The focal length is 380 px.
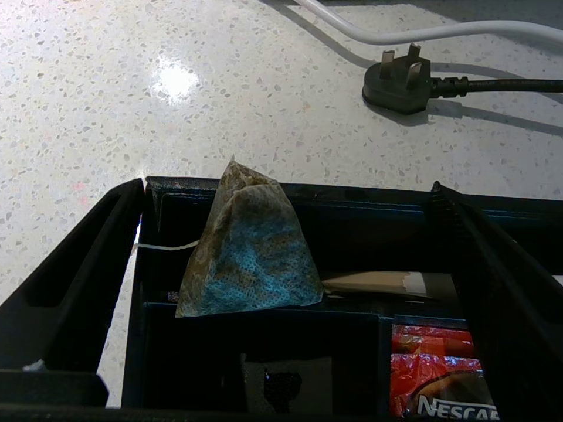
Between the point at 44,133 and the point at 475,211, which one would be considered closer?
the point at 475,211

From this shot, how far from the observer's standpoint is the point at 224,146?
0.765ft

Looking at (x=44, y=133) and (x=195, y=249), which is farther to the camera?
(x=44, y=133)

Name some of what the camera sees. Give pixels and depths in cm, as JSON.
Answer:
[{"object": "plug", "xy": [399, 82], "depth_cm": 23.3}, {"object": "black organizer", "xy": [326, 193], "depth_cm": 12.4}, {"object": "tea bag", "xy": [248, 258], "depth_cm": 10.6}]

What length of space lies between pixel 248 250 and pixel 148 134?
0.157 meters

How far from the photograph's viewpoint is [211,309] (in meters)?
0.107

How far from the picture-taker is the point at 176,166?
0.227 m

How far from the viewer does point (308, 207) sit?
121 mm

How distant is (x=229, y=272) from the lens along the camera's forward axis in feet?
0.343

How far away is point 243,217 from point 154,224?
34 mm

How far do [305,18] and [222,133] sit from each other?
106 millimetres

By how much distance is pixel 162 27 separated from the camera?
0.829 ft

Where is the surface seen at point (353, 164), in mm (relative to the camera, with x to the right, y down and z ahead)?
(44, -29, 237)

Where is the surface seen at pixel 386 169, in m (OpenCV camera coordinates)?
(0.064, -0.026, 0.238)

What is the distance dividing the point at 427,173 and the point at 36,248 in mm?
238

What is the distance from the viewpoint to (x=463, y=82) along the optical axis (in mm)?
231

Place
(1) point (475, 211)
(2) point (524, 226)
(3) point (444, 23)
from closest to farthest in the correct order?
(1) point (475, 211)
(2) point (524, 226)
(3) point (444, 23)

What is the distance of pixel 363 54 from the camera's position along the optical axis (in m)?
0.261
